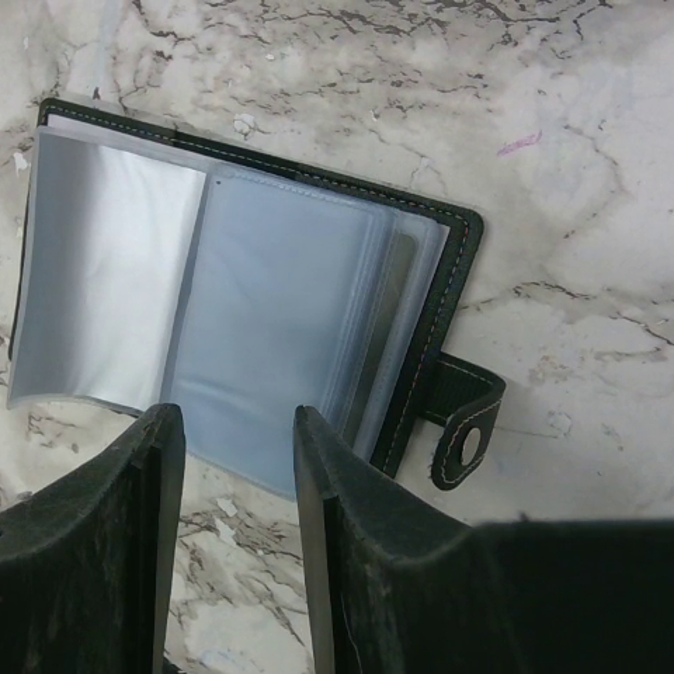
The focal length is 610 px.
gripper advance to level with the black card holder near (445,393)	21 millimetres
the black card holder left or right of hand	Right
